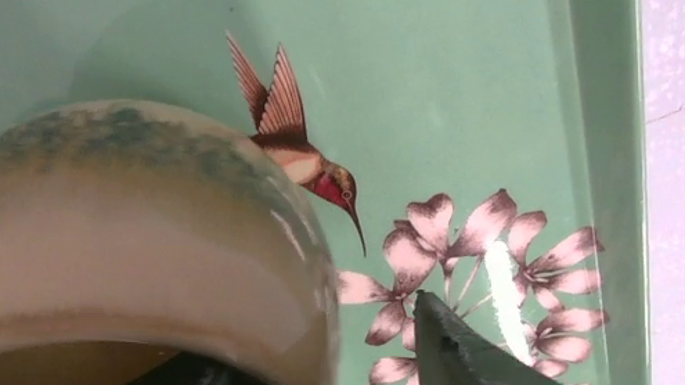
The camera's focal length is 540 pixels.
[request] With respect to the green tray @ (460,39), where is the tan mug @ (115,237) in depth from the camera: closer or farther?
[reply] closer
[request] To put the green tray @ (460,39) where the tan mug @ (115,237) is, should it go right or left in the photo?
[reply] left
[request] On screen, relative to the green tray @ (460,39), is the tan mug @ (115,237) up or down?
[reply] down
